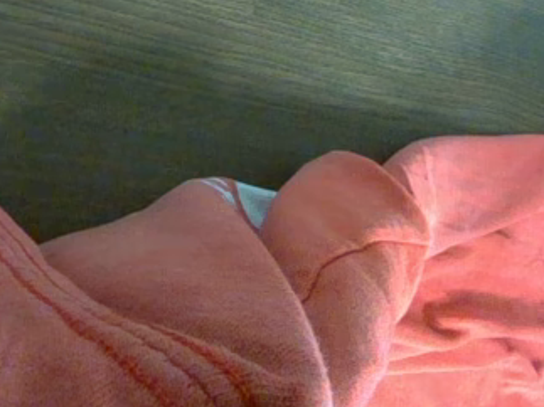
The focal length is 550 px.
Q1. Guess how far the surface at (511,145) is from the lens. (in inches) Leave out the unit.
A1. 15.0

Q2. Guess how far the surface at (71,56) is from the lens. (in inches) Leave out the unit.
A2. 11.2

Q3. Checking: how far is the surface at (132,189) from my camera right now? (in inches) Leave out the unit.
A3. 11.6

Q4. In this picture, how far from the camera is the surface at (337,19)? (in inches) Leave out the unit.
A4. 13.6

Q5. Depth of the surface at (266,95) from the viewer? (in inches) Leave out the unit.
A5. 12.9

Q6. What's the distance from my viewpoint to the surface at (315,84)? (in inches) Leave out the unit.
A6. 13.4

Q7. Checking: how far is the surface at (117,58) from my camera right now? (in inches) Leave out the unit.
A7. 11.6

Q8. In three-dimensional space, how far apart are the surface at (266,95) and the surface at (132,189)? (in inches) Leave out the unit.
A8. 3.8

